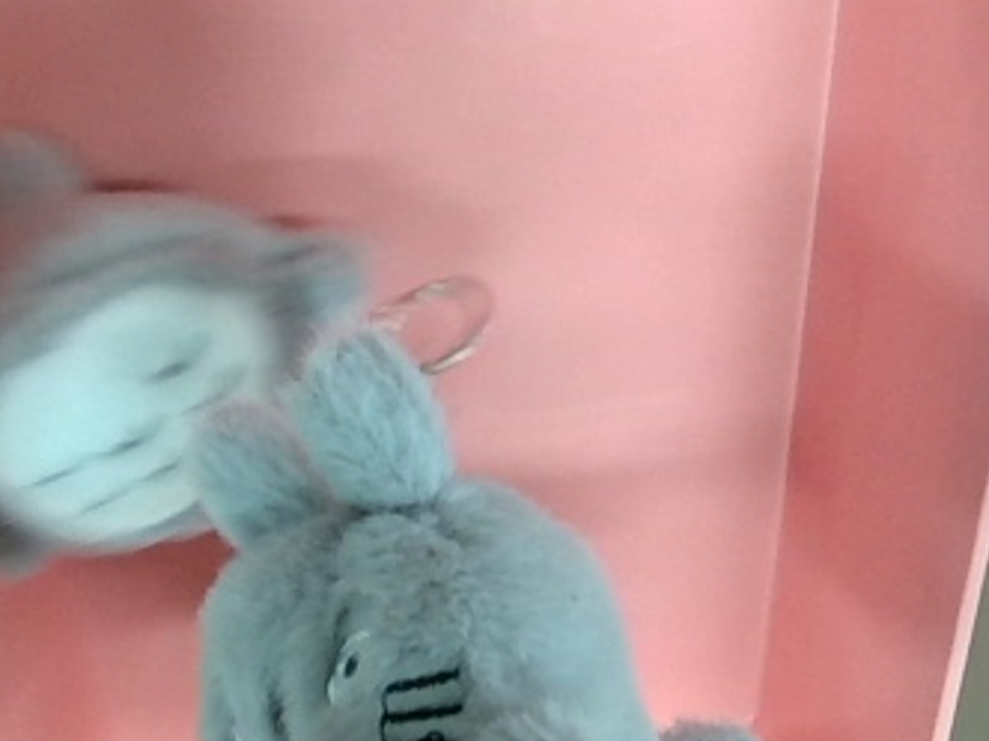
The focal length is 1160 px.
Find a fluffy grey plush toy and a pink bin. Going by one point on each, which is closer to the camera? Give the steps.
Fluffy grey plush toy: at (117, 313), depth ≈ 23.7 cm
Pink bin: at (665, 16), depth ≈ 28.2 cm
Depths: 23.7 < 28.2
Closer: fluffy grey plush toy
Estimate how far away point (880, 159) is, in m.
0.273
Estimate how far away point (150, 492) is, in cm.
25.4
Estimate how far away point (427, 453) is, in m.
0.158
